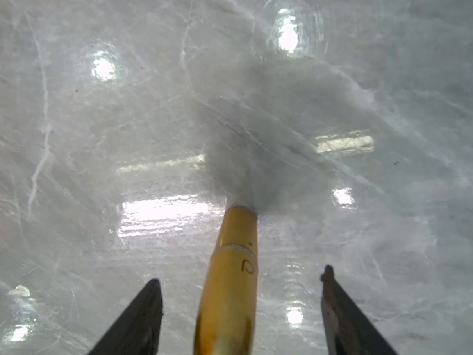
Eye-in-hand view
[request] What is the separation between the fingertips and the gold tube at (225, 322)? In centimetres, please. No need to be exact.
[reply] 2 cm
